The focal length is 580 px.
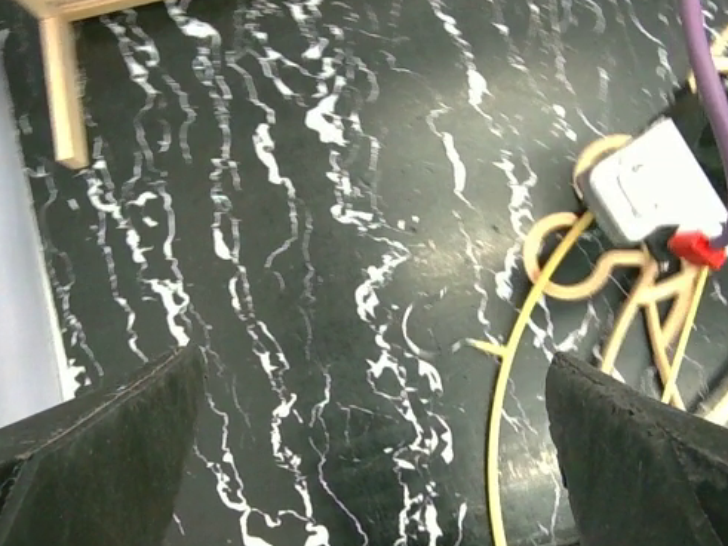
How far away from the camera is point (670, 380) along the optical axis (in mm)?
418

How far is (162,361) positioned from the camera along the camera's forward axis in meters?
0.130

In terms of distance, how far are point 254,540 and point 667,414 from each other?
0.412 m

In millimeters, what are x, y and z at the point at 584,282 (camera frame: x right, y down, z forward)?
(168, 7, 436)

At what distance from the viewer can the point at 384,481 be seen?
0.435 m

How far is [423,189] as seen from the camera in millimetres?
462

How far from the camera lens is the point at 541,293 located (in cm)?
44.2

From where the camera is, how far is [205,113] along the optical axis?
0.489 metres

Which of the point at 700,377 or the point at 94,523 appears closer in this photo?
the point at 94,523

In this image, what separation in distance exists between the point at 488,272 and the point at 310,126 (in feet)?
0.608

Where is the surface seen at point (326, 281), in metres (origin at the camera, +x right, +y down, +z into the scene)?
(-0.029, 0.007, 0.460)

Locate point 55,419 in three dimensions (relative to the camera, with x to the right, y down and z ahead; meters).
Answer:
(-0.051, 0.024, 0.096)

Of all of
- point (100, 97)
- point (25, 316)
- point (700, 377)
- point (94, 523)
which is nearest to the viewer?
point (94, 523)

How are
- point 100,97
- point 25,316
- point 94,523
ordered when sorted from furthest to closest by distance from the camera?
point 100,97, point 25,316, point 94,523

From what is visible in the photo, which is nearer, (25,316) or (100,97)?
(25,316)

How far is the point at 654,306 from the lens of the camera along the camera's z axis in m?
0.426

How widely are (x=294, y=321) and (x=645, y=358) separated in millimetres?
269

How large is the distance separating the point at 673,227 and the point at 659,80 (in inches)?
9.98

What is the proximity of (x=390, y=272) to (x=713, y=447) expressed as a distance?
1.236 feet

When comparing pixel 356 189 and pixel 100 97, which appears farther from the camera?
pixel 100 97

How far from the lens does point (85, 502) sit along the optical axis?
3.60 inches

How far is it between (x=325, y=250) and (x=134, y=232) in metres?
0.160

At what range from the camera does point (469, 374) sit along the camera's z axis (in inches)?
17.29
